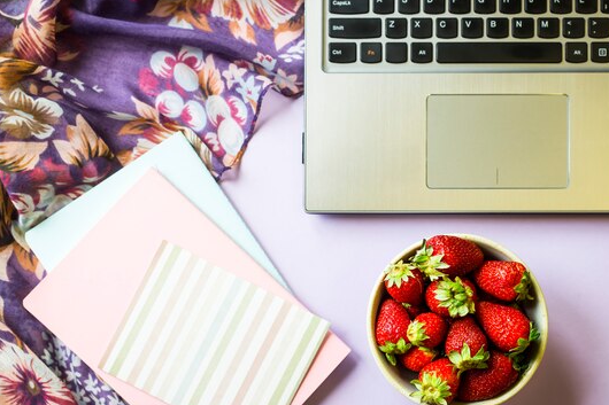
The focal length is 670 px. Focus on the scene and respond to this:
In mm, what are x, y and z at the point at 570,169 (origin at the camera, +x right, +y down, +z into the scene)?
(225, -28, 566)

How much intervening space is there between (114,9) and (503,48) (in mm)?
362

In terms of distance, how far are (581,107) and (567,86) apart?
0.9 inches

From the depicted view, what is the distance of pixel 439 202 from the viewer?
57cm

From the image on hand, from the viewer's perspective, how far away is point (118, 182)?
2.11 ft

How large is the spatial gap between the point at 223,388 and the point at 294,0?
37cm

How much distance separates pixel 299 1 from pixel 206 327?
32cm

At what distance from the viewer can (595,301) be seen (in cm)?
61

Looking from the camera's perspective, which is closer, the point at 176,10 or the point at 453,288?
the point at 453,288

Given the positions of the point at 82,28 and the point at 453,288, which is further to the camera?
the point at 82,28

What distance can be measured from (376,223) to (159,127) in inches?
8.9

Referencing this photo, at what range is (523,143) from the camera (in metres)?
0.57

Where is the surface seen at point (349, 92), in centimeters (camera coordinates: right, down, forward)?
(4, -9, 57)

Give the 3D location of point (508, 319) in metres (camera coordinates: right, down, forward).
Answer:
(0.16, 0.09, 0.51)

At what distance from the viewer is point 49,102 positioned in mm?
634

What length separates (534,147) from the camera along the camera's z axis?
567 millimetres

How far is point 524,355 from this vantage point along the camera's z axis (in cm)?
53

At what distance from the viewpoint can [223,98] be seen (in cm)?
64

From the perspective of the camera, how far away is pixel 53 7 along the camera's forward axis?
616 mm

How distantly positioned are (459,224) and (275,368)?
21 cm

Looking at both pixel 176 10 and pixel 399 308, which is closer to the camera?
pixel 399 308
